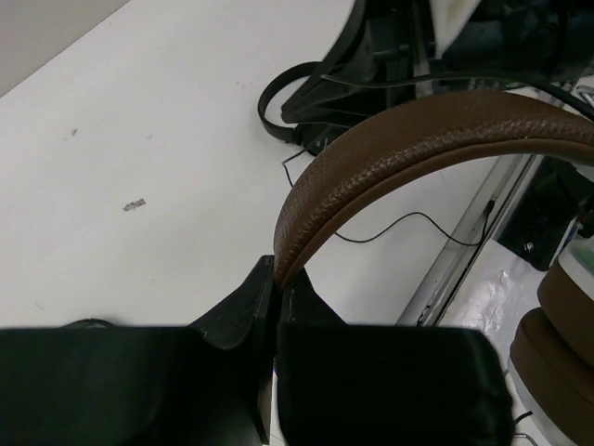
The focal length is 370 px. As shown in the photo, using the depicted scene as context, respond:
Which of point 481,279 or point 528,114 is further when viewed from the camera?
point 481,279

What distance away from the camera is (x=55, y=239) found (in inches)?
19.42

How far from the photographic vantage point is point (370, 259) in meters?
0.49

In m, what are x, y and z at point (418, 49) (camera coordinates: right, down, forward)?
(0.056, -0.082, 0.167)

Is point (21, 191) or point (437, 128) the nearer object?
point (437, 128)

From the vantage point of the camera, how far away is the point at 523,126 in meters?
0.09

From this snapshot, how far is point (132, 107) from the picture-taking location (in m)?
0.58

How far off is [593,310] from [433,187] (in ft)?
1.35

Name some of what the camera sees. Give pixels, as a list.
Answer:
- band (418, 139)

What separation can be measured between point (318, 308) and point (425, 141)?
50 millimetres

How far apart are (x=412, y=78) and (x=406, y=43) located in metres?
0.02

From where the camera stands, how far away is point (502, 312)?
467 millimetres

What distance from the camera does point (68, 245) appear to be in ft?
1.61

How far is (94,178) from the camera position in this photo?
0.53 meters

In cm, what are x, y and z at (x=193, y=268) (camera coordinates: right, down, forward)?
(-13.8, 5.5, 48.4)

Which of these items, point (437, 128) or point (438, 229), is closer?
point (437, 128)

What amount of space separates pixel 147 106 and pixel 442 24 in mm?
526

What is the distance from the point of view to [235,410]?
63mm
